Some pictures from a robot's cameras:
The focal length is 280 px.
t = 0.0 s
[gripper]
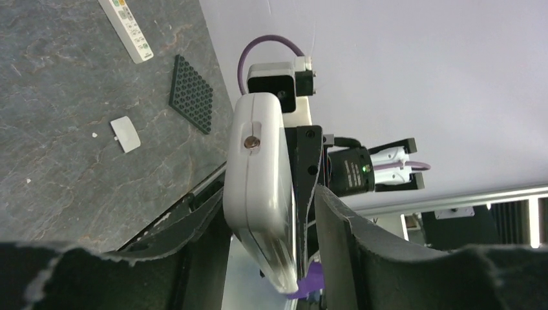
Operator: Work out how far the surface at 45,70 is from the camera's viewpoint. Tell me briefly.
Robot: 32.1 centimeters, roughly.
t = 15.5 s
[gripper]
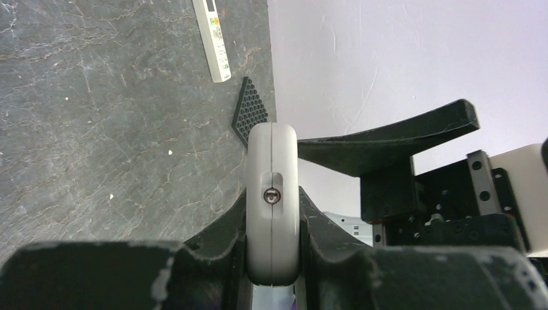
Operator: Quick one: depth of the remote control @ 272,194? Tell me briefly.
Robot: Its depth is about 9.2 centimeters.
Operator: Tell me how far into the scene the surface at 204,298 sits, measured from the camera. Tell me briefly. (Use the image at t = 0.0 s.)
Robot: The depth is 8.6 centimeters.
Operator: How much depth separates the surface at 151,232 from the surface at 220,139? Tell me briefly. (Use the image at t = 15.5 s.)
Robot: Looks like 15.7 centimeters.
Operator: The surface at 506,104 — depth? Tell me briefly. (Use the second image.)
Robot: About 67.6 centimeters.
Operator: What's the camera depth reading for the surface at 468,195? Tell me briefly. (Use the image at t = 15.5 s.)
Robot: Maybe 17.6 centimeters.
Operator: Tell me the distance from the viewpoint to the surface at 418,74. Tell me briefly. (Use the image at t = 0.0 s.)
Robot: It's 72.9 centimeters away.
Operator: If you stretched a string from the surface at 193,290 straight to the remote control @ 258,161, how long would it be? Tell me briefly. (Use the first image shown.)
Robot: 4.2 centimeters
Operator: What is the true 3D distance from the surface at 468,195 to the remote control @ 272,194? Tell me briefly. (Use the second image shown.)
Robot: approx 15.0 centimeters
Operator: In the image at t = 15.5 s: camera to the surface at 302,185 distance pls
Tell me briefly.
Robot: About 88.3 centimeters.
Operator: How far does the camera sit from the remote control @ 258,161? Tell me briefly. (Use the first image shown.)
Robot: The depth is 9.3 centimeters.
